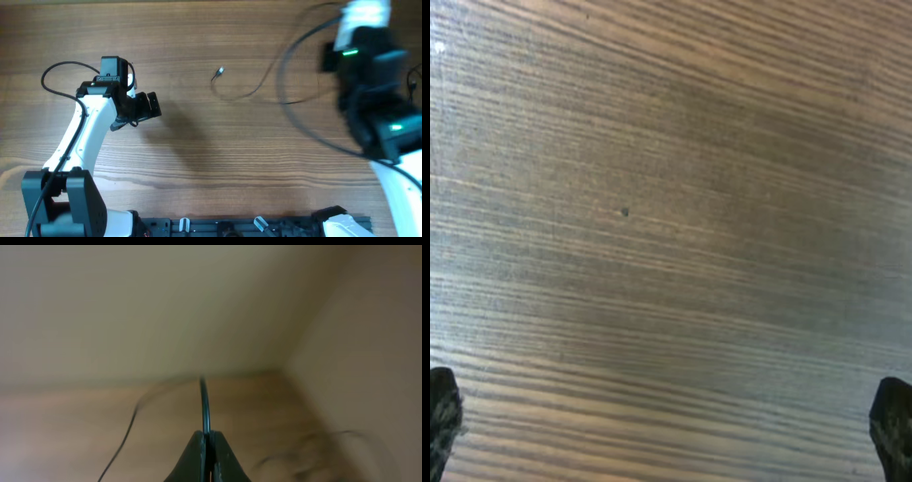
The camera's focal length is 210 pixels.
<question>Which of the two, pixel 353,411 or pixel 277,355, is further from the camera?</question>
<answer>pixel 277,355</answer>
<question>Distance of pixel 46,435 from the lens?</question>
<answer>475 mm</answer>
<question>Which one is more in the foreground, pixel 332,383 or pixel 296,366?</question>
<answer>pixel 332,383</answer>
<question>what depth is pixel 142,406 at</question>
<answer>580 mm</answer>
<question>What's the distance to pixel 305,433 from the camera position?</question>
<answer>621 mm</answer>
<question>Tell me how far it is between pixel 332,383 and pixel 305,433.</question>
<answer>179 mm</answer>
